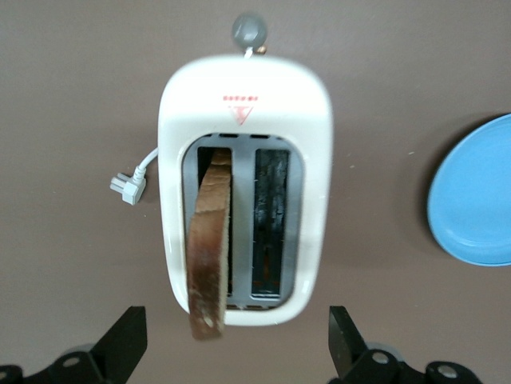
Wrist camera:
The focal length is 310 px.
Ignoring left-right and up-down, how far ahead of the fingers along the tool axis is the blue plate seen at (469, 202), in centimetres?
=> 23.2 cm ahead.
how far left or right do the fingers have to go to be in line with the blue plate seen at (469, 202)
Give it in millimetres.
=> Best guess: 280 mm to the right.
